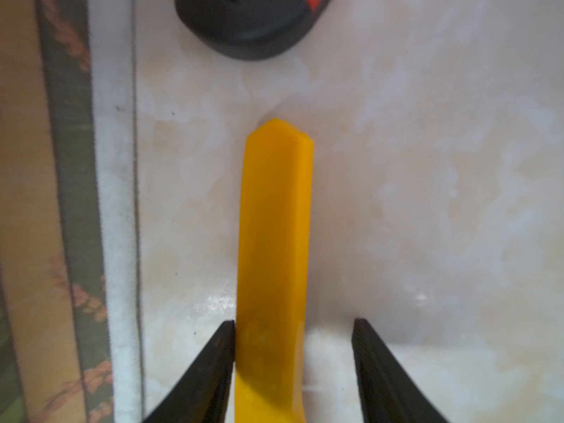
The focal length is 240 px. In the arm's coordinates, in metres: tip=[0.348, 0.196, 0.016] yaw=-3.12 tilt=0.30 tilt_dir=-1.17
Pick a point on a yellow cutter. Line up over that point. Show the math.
Yellow cutter: pixel (279, 148)
Spot straight below the gripper: (296, 338)
Offset right in the picture ≈ -0.005 m
Offset up in the picture ≈ 0.069 m
Picture right, in the arm's axes = (cos(yaw), sin(yaw)) = (cos(-3.12), sin(-3.12)) = (-1.000, -0.022)
Picture up, in the arm's axes = (-sin(yaw), cos(yaw)) = (0.022, -1.000)
Move = offset right · picture right + offset up · picture up = -0.005 · (-1.000, -0.022) + 0.069 · (0.022, -1.000) = (0.007, -0.069) m
Goal = tip + move = (0.348, 0.196) + (0.007, -0.069) = (0.355, 0.127) m
Distance to move = √(0.007² + (-0.069)²) = 0.069 m
Lined up already (within 0.02 m)? 0.069 ≥ 0.02, so no
